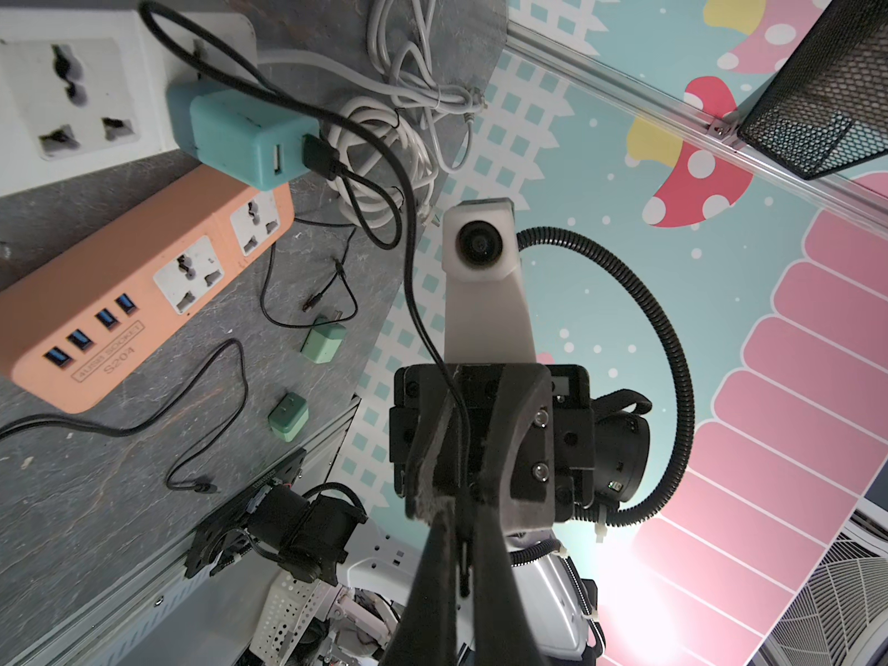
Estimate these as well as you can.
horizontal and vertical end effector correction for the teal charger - left by 3 inches, then up by 3 inches
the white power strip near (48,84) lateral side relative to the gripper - left
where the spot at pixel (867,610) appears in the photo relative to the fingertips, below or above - below
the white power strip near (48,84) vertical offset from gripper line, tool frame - up by 4 inches
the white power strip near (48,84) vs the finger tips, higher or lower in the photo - higher
